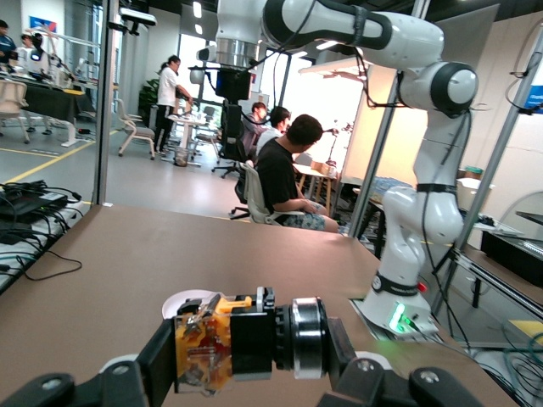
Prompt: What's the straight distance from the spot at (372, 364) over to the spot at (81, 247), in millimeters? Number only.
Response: 1135

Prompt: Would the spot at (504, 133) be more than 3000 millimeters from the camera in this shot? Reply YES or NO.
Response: NO

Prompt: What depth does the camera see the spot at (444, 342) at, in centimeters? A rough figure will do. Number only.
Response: 96

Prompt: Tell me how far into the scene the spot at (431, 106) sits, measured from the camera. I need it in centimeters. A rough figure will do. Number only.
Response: 78

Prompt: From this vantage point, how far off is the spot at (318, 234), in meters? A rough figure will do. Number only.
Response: 1.63

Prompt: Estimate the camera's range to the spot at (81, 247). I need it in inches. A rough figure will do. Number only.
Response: 41

